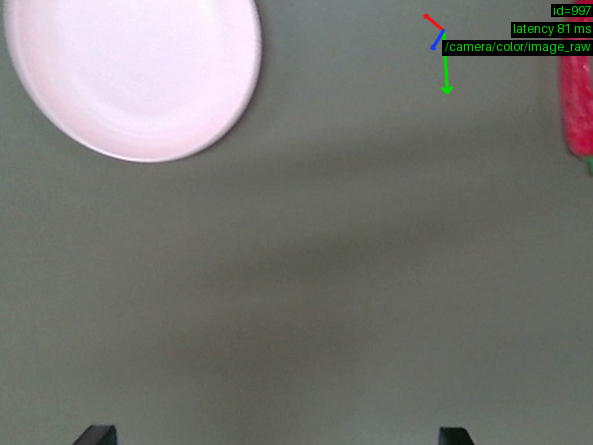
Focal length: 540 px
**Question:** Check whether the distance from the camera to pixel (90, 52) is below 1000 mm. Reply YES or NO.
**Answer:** YES.

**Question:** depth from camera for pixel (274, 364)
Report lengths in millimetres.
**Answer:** The camera is 553 mm from pixel (274, 364).

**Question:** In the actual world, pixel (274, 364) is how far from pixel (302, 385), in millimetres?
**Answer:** Best guess: 38 mm.

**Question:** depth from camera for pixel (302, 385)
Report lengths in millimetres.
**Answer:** Roughly 560 mm from the viewpoint.

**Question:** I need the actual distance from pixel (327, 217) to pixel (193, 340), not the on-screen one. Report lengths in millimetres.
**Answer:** It comes to 188 mm.

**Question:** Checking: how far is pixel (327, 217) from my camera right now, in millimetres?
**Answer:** 503 mm.

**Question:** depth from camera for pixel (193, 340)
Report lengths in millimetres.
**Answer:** Around 549 mm.

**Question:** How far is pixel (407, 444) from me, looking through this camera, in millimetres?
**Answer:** The depth is 570 mm.

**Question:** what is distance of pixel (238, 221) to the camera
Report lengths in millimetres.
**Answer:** Depth: 508 mm.

